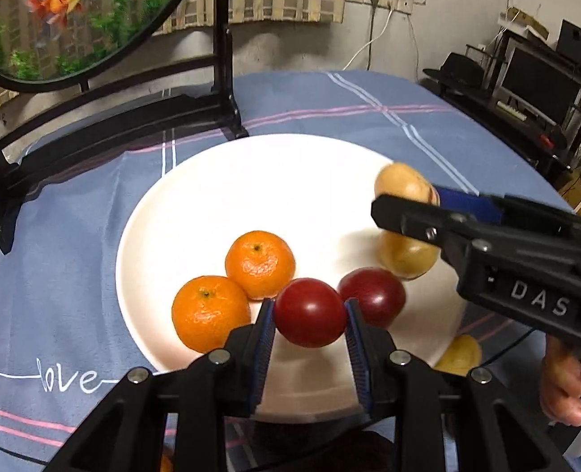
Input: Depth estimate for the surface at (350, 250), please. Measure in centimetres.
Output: 21 cm
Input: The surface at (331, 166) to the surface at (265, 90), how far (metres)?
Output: 0.24 m
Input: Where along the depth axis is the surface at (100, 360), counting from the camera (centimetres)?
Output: 14 cm
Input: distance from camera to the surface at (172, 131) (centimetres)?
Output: 34 cm
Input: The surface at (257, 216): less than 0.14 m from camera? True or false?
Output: false
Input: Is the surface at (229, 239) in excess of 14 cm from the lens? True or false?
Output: true
